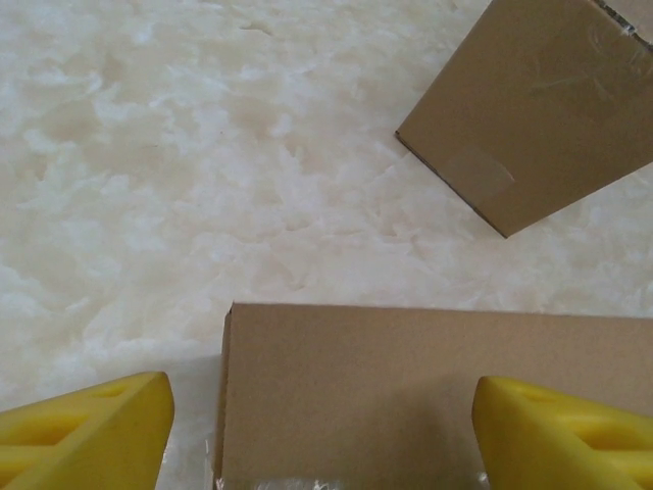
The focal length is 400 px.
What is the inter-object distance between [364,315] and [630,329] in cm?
9.2

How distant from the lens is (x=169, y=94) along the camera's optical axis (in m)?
0.315

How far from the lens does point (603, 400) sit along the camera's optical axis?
0.117m

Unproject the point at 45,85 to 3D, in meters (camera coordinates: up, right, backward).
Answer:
(0.121, -0.203, -0.293)

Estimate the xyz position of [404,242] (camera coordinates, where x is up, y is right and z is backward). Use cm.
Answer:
(0.5, 6.7, -31.8)

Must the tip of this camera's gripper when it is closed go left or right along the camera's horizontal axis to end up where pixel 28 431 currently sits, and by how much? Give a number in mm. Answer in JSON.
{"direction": "left", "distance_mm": 51}

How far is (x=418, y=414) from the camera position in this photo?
104 mm

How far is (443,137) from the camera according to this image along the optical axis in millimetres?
314

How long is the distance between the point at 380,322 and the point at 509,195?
24.2 cm

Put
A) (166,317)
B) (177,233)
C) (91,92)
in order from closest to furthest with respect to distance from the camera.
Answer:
(166,317)
(177,233)
(91,92)

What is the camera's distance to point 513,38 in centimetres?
23.2

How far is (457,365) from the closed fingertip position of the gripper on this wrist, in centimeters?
4.2

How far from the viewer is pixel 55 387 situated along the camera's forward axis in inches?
9.03

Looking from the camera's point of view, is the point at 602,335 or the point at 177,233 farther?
the point at 177,233

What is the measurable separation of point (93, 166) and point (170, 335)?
133 millimetres

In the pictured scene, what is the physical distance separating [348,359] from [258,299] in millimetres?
175

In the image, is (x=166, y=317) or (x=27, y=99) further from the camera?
(x=27, y=99)

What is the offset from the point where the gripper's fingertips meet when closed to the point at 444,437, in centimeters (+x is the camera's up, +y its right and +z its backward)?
(-1.4, 3.1, -0.9)

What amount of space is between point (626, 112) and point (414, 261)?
0.521ft

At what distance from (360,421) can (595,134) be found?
9.19 inches

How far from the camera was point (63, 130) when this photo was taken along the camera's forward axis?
0.284m

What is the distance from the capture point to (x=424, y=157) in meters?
0.341

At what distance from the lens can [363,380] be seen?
10.5 cm

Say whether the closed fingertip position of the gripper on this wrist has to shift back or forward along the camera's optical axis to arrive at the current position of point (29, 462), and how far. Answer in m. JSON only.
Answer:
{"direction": "back", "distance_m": 0.036}

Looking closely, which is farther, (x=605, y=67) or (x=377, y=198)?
(x=377, y=198)

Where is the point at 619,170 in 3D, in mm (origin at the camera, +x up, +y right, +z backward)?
(47, 182, -241)

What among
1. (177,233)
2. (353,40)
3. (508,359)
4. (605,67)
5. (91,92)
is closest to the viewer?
(508,359)
